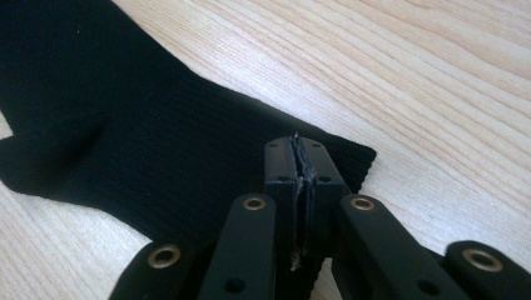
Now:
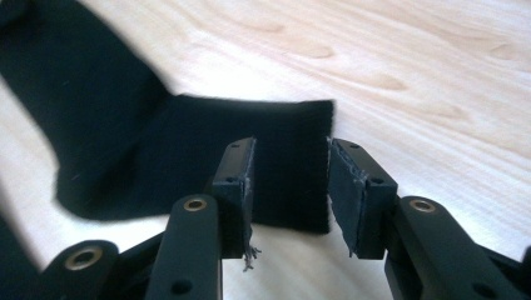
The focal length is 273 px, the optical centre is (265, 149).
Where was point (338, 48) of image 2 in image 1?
out of view
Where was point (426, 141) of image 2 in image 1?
out of view
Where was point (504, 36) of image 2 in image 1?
out of view
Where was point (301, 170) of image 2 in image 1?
out of view
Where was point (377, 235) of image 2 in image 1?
on the gripper
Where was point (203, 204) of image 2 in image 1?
on the gripper
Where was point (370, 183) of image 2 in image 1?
on the gripper
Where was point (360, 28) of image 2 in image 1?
out of view
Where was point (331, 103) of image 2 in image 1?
out of view
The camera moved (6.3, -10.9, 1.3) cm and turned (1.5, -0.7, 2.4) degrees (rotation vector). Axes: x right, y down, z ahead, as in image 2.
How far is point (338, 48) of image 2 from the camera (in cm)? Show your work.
In image 1: out of view, so can't triangulate
Depth by eye ≈ 18.4 cm
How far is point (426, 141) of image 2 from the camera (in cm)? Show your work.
In image 1: out of view, so can't triangulate
Depth by eye ≈ 15.0 cm
